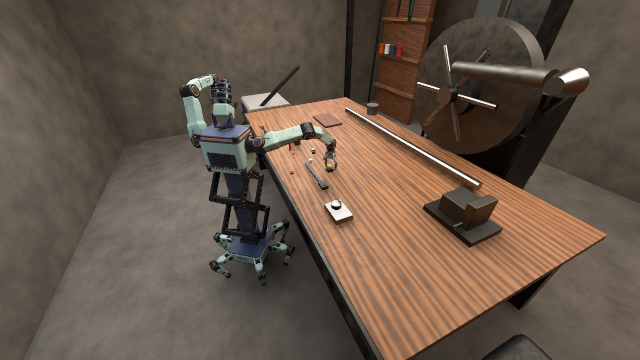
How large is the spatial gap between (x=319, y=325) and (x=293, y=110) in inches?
100.04

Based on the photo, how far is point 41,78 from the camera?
2.664 meters

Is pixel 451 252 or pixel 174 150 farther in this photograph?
pixel 174 150

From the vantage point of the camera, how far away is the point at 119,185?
11.092ft

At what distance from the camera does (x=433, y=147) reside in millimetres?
2330

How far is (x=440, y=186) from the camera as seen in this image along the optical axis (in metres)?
1.821

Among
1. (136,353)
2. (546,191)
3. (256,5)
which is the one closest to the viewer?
(136,353)

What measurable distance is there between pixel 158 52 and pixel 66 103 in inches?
62.42

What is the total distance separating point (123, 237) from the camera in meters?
2.585

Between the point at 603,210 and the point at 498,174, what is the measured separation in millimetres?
1787

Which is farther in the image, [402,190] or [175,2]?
[175,2]

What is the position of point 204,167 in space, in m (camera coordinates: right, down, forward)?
(-1.777, -0.192, 3.723)

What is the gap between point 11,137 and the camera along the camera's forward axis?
6.815 ft

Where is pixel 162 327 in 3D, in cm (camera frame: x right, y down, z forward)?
(-119.2, 111.6, 183.2)

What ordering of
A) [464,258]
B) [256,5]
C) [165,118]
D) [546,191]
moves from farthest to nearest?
[165,118]
[256,5]
[546,191]
[464,258]

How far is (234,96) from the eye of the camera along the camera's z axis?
4.797 m

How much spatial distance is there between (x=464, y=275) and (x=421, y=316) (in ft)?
1.124

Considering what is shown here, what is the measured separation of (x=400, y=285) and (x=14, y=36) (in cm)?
417.7

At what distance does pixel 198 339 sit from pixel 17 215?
5.822ft

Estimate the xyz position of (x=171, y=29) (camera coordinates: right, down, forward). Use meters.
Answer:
(-2.389, -2.421, 3.893)

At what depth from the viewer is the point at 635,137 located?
273.1cm

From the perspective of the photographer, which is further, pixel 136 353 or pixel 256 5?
pixel 256 5

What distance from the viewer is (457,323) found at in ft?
3.385
